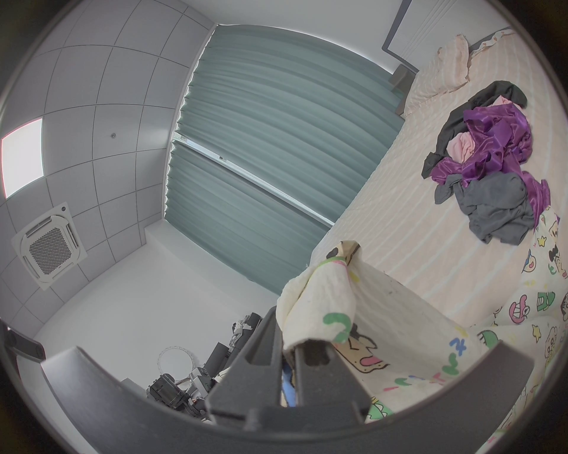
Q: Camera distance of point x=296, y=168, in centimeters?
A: 158.7
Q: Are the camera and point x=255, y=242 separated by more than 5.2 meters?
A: Nope.
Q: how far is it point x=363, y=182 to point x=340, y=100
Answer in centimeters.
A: 86.7
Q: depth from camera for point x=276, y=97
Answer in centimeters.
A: 130.2
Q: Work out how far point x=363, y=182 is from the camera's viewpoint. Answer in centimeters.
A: 144.8
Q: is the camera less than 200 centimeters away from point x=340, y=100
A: Yep.
